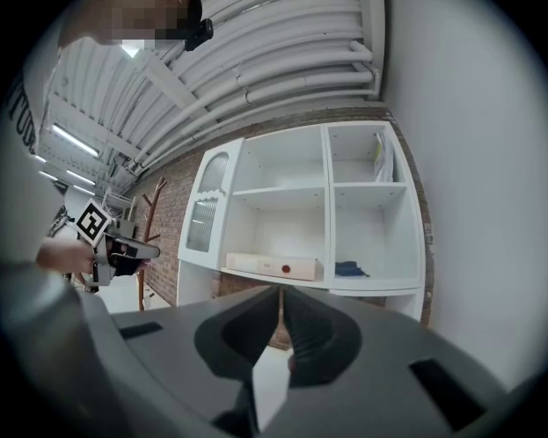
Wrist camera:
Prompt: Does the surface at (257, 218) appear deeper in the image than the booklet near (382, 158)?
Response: Yes

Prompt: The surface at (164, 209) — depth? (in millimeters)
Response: 1384mm

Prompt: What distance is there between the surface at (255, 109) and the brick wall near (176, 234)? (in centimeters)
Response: 139.6cm

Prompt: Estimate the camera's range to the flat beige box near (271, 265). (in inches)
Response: 15.9in

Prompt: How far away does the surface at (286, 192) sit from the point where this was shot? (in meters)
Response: 0.492m

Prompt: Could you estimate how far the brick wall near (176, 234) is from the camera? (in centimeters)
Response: 114.7cm

